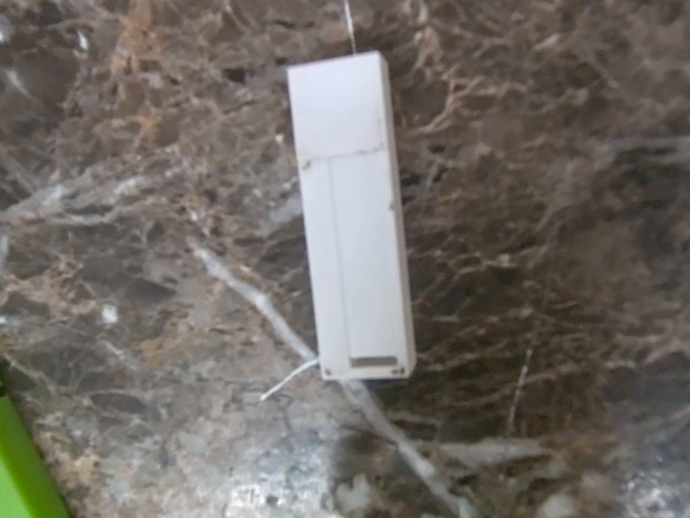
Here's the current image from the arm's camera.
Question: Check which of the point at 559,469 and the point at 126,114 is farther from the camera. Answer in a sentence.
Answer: The point at 126,114 is farther.

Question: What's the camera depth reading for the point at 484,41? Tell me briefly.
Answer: Depth: 3.5 inches.

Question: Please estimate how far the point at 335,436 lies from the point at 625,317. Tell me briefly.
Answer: Roughly 2.5 inches.

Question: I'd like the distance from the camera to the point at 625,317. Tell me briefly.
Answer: 3.4 inches from the camera.

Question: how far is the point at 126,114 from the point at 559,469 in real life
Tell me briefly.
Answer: Best guess: 4.5 inches.

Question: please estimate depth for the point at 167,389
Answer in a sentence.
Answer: It's roughly 4.6 inches from the lens.

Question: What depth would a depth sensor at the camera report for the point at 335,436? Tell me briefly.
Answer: Around 4.2 inches.

